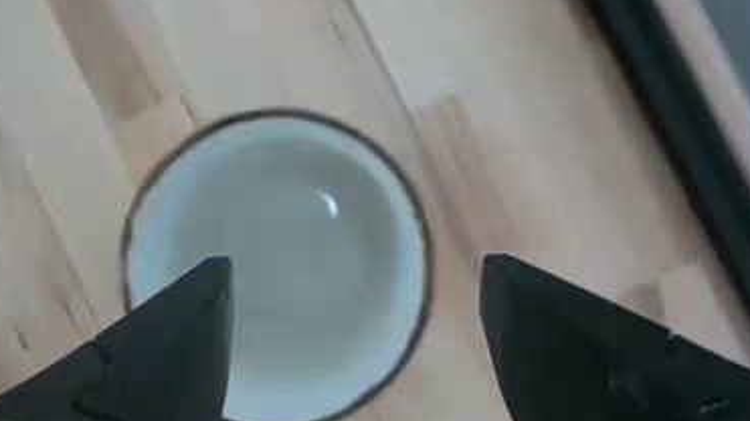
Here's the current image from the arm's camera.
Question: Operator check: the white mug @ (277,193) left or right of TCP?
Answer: Left

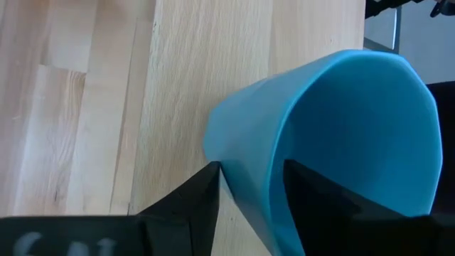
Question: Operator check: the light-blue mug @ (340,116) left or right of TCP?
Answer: Right

